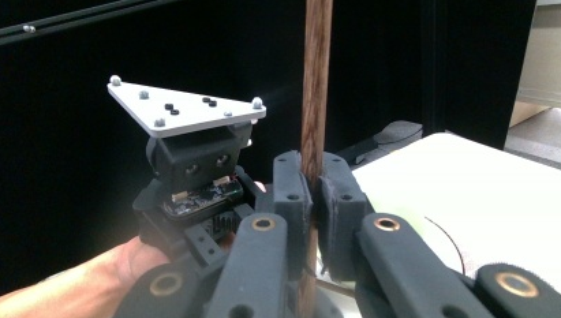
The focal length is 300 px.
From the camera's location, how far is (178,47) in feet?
3.45

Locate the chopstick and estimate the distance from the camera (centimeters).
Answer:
[313,131], 9.1 centimeters

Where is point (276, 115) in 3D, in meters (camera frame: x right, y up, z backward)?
(-0.018, 0.199, -1.351)

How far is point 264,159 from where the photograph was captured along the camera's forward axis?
140.7 cm

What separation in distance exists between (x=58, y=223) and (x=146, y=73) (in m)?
0.65

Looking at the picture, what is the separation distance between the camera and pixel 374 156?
165.4 centimetres

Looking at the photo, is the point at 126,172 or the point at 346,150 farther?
the point at 346,150

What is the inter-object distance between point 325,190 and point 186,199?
104mm

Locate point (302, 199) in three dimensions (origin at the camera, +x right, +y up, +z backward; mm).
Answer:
(6, -11, -81)

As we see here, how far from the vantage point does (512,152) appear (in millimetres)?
1487

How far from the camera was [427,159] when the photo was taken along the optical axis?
20.18 inches

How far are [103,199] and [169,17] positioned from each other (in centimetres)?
71.9

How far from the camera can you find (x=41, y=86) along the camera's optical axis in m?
0.91

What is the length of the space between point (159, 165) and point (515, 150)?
1.84 metres

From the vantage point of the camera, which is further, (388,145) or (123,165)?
(388,145)

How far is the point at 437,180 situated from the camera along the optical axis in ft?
1.50

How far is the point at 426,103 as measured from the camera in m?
1.51

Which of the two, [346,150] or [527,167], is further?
[346,150]
